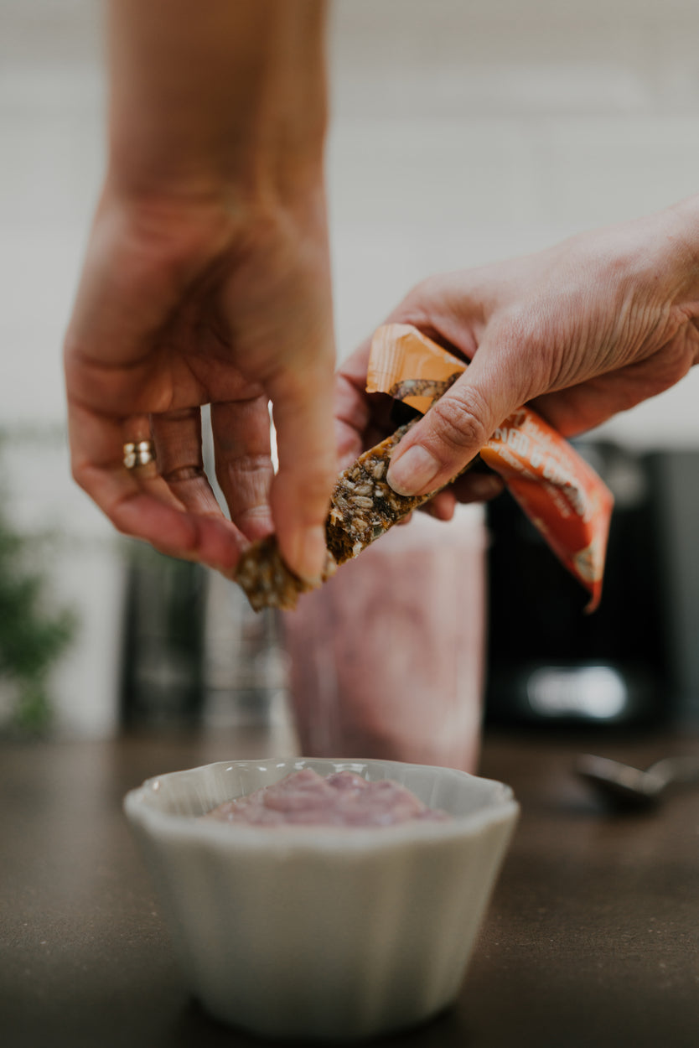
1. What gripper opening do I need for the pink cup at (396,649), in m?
0.089
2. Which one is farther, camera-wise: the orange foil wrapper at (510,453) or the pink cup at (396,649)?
pink cup
